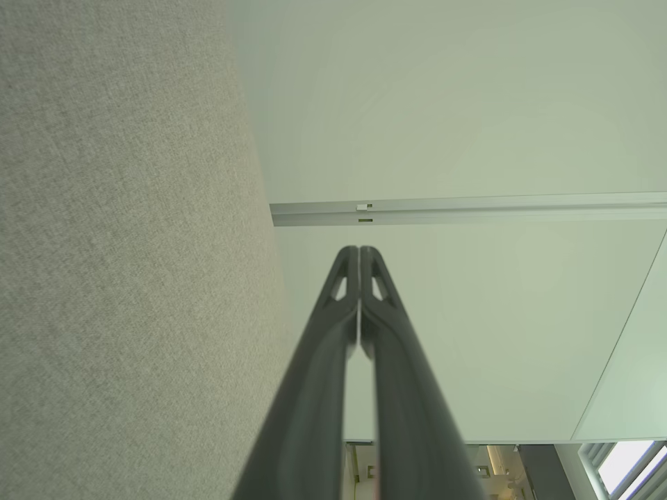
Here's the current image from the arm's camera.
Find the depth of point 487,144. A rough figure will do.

Roughly 67 cm.

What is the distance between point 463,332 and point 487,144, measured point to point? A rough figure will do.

Roughly 54 cm.

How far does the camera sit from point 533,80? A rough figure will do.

Roughly 58 cm.

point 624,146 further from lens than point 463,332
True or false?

False.

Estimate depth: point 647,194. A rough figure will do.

Roughly 65 cm.

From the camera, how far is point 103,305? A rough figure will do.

Roughly 19 cm.

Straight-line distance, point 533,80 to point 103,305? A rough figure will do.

Roughly 72 cm.

